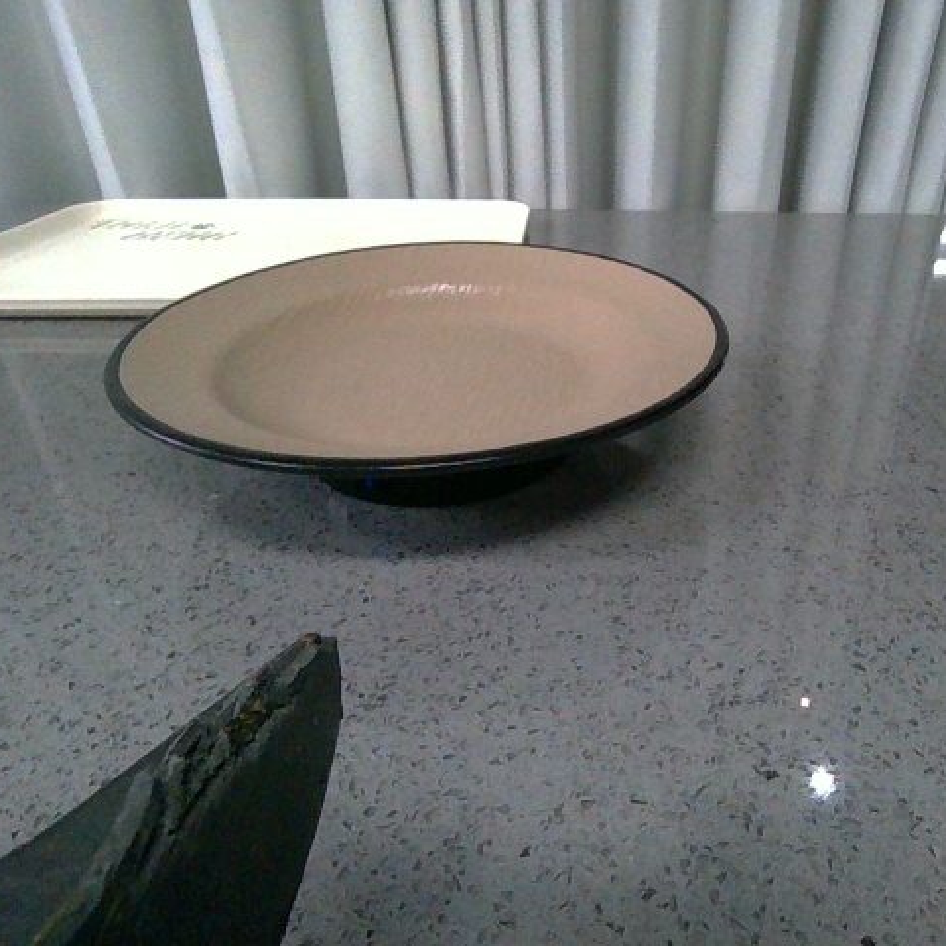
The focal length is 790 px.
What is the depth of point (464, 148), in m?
0.677
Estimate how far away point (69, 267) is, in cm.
53.1
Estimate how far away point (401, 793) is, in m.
0.174
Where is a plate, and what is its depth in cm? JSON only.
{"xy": [422, 345], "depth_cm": 35.4}
